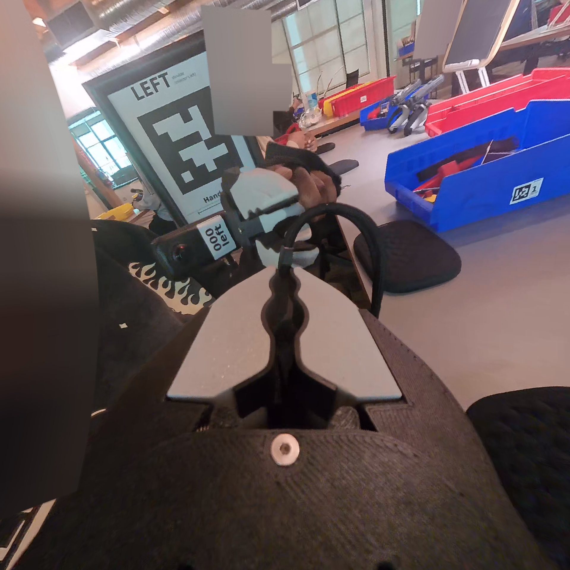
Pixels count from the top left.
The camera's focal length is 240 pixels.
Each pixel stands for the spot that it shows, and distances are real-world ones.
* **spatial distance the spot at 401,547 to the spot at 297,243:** 13.1 cm
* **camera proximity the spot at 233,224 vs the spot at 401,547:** the spot at 401,547
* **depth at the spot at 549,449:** 17.0 cm
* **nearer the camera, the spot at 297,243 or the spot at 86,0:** the spot at 297,243
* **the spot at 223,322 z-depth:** 8.8 cm
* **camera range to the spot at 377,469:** 4.7 cm
